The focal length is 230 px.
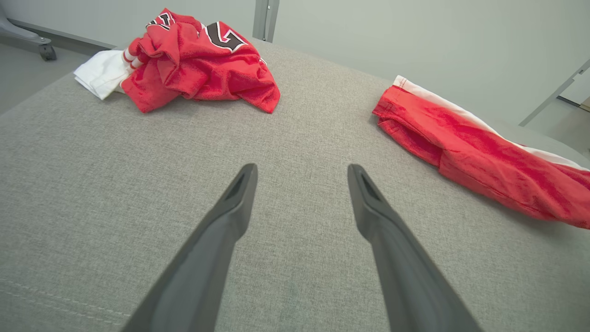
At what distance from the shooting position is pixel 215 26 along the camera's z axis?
0.265 metres

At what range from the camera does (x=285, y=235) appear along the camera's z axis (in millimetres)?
184

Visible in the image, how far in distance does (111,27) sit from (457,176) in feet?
3.296

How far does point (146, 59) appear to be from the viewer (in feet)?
0.696

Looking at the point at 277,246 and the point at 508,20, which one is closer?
the point at 277,246

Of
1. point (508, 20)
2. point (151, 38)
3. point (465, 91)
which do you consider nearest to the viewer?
point (151, 38)

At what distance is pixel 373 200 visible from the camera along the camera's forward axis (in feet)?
0.258

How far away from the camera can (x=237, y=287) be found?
0.162m

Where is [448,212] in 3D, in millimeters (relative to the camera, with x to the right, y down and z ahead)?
(159, 55, 228)

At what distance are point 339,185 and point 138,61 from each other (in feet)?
0.759

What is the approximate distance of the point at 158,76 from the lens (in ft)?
0.684

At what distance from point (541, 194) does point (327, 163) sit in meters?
0.231

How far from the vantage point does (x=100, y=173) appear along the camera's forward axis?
18.2 cm

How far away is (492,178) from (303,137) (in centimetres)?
20.6

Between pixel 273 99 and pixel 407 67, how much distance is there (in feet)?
1.993

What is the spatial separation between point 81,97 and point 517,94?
1.060m

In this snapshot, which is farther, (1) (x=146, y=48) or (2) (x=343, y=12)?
(2) (x=343, y=12)

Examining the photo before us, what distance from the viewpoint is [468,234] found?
21.9cm

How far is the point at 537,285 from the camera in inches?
8.11

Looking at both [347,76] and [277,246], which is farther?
[347,76]

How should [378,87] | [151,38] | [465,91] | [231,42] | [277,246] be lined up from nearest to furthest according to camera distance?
[277,246], [151,38], [231,42], [378,87], [465,91]

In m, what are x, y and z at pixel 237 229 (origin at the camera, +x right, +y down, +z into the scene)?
(-0.020, 0.025, 0.078)

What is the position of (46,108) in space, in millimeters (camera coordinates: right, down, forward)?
(-252, -52, 214)
